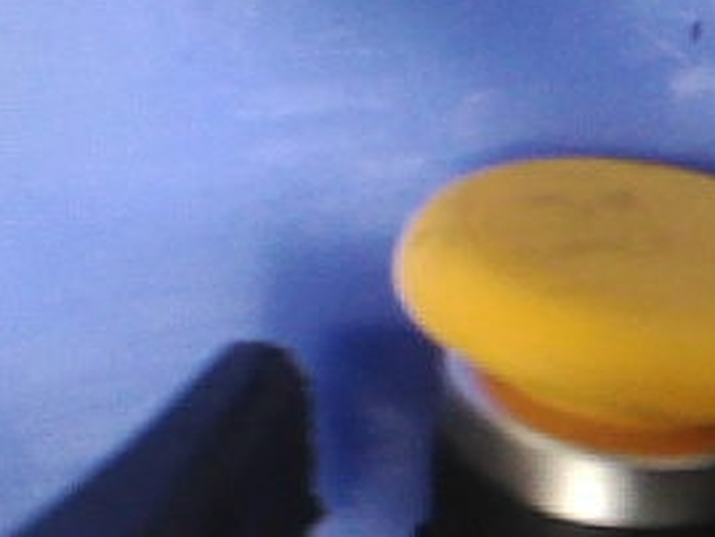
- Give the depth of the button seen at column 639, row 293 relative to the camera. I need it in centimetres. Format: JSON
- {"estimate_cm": 9.9}
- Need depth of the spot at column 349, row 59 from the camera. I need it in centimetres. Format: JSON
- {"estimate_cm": 12.7}
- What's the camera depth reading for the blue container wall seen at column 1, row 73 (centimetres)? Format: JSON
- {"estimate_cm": 13.4}
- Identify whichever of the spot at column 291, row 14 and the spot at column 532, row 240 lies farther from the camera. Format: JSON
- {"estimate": "spot at column 291, row 14"}
